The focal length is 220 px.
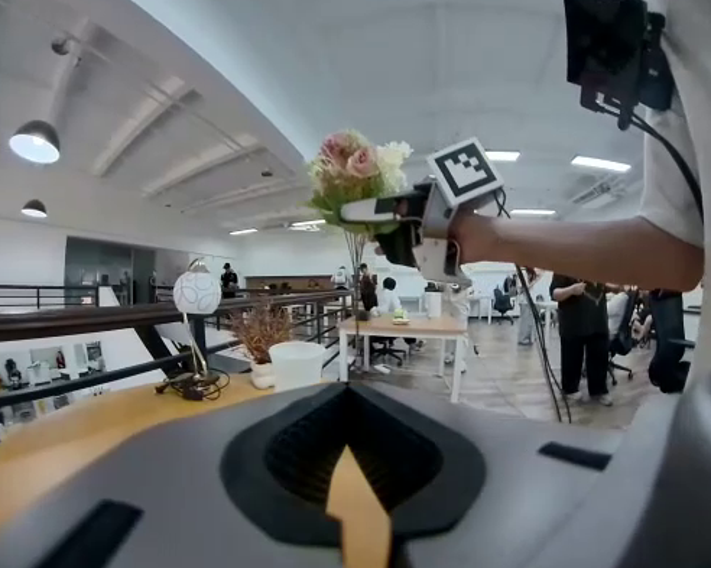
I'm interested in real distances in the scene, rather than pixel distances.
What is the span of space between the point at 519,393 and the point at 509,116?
3.59 m

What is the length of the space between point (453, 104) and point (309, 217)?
3818 millimetres

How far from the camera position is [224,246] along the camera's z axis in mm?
5430

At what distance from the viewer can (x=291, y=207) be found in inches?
201.56

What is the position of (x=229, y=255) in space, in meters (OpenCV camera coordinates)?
(-3.502, -0.796, 5.468)

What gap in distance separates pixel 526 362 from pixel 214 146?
225.17 inches

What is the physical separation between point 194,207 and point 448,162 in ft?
20.94

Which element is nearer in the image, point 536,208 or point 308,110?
point 308,110

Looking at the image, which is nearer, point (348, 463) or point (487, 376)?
point (348, 463)

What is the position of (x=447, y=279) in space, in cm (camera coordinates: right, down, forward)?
(11.0, -0.5, 25.3)

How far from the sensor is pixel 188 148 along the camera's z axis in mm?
2786

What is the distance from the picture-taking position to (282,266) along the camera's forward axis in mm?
5319

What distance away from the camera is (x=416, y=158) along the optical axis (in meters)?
3.57

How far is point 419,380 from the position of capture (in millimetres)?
2174

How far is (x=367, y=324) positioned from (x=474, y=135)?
138.14 inches

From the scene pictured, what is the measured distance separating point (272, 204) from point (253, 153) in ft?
6.31

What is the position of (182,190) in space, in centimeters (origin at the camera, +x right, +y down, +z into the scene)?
(-394.0, -215.6, 391.7)

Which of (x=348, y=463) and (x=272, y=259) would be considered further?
(x=272, y=259)

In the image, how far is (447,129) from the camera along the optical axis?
9.321ft

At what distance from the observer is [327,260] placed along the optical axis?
513.9cm

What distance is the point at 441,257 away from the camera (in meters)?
0.25

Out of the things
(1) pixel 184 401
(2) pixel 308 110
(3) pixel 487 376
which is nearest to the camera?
(1) pixel 184 401

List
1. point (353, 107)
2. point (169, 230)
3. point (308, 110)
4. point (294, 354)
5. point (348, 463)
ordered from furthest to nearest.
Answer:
point (169, 230) > point (353, 107) > point (308, 110) > point (348, 463) > point (294, 354)
